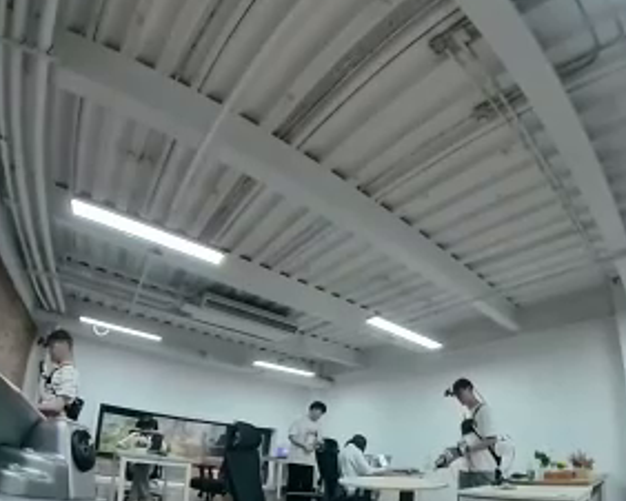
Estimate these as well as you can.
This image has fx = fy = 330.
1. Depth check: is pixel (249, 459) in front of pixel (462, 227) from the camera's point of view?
yes
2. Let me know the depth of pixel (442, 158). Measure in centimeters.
229
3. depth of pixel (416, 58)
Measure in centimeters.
180
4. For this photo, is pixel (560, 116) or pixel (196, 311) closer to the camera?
pixel (560, 116)
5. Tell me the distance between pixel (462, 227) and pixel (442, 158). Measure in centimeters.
82
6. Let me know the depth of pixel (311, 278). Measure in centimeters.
408
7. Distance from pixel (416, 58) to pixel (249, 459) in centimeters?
251
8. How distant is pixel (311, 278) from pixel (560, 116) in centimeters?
309
